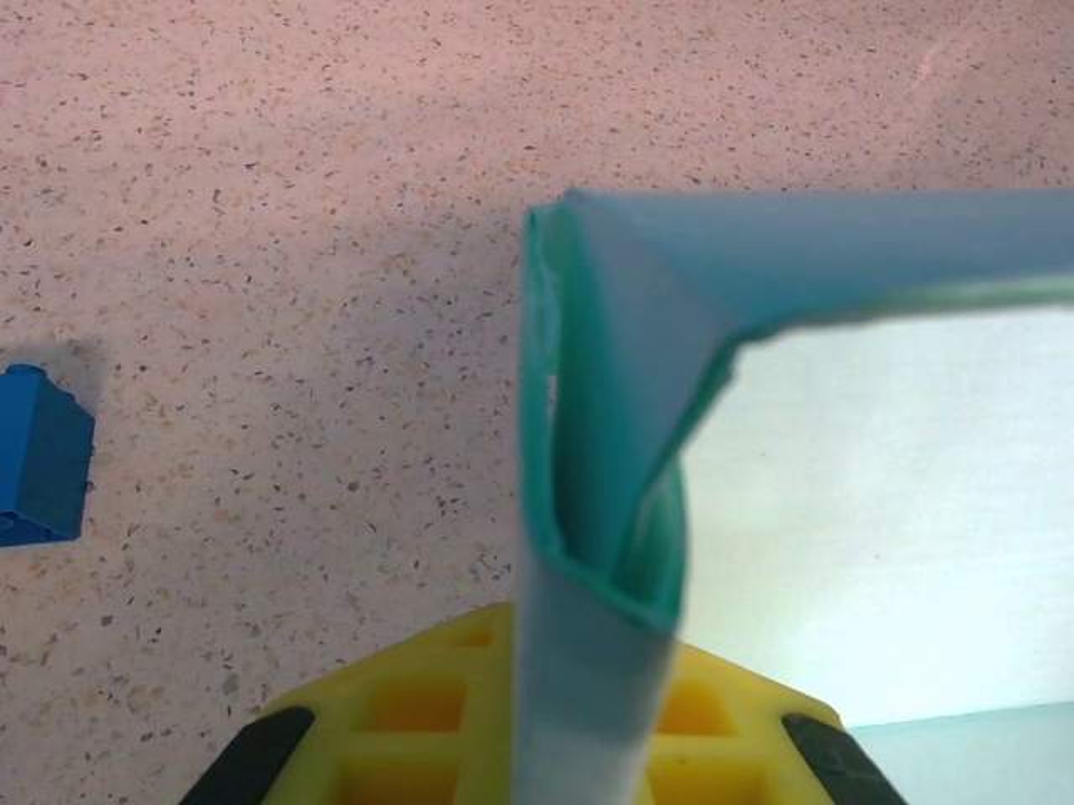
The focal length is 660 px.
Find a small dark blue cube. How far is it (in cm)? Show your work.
Location: (37, 455)
Edge pixels: (46, 378), (46, 542)
Size in the image = 542 - 378 = 164 px
True size ≈ 4.6 cm
Distance from the camera = focal length × true size / size in the image = 660 × 4.6 / 164 = 18.5 cm
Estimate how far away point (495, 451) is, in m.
0.214
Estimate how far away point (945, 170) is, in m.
0.301
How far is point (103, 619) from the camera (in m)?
0.178
